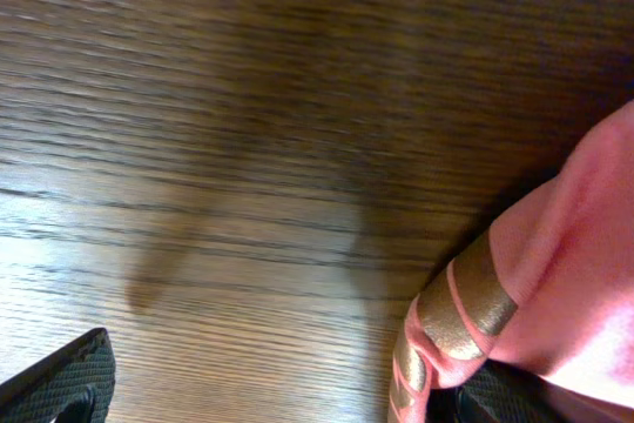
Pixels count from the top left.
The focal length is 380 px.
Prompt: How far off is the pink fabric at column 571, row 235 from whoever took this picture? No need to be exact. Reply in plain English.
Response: 3 in, roughly.

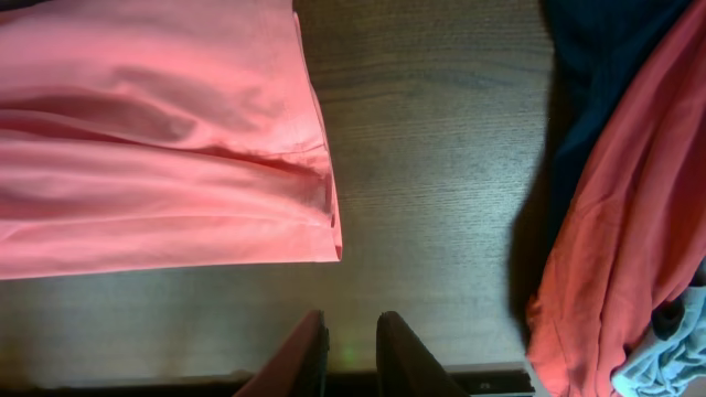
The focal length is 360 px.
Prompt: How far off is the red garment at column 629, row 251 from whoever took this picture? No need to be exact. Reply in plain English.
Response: 9 in, roughly.

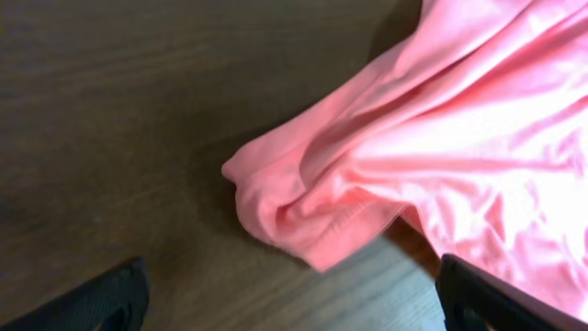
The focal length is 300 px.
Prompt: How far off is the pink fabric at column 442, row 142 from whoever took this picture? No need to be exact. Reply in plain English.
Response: 9 in, roughly.

